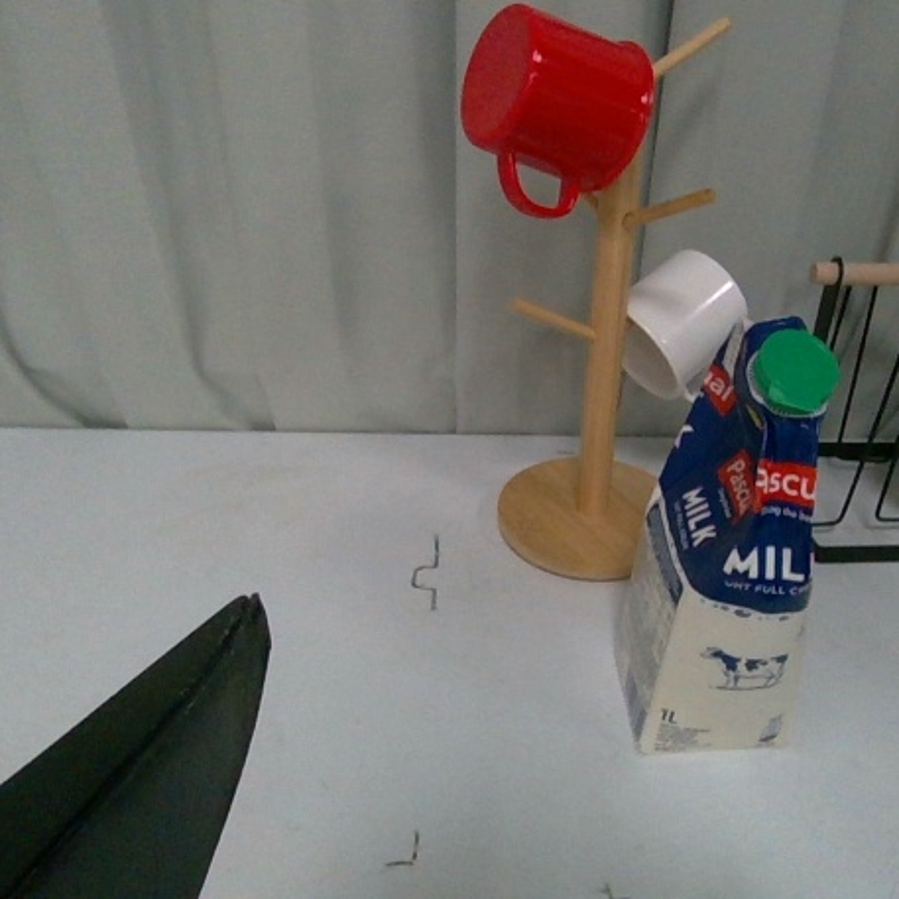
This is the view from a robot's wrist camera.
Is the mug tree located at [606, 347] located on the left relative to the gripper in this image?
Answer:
No
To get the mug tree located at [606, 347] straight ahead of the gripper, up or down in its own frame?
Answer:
Down
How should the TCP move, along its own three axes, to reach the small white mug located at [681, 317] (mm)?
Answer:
Right 94 millimeters / down 95 millimeters / forward 346 millimeters
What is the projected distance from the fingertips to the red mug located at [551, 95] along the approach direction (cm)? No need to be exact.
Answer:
29 centimeters
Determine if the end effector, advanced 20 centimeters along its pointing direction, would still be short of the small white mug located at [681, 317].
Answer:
Yes
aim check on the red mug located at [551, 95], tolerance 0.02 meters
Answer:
No
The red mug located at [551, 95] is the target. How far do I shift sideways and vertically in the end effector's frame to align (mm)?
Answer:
Right 13 millimeters / up 28 millimeters
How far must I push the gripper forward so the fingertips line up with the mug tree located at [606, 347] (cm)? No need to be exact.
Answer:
34 centimeters
